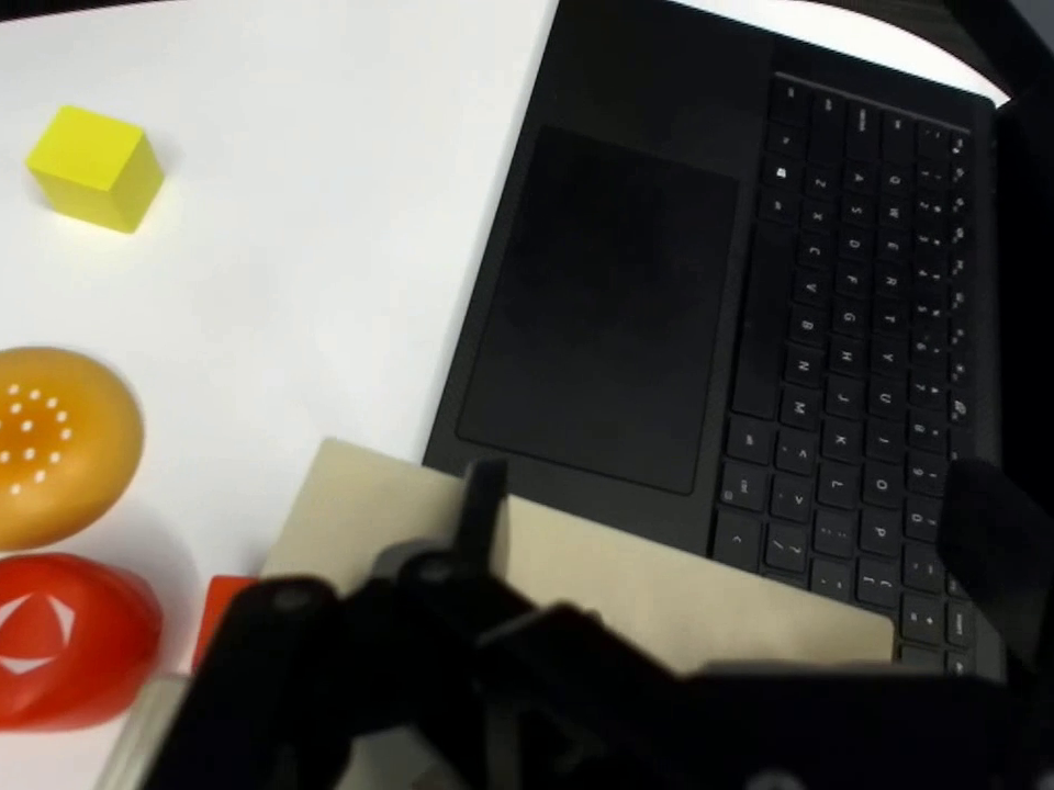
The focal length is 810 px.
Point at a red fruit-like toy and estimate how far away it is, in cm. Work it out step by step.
Pixel: (37, 647)
Edges: (29, 556), (32, 731)
Apparent size = sqrt((32 - 29)^2 + (731 - 556)^2) = 175 px
True size ≈ 4.6 cm
Depth = focal length * true size / apparent size = 810 * 4.6 / 175 = 21.3 cm
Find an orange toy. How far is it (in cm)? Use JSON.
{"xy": [23, 450], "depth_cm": 25.5}
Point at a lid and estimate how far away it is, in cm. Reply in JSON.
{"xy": [620, 572], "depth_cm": 16.2}
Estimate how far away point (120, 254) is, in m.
0.30
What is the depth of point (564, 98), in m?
0.36
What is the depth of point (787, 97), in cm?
39.1
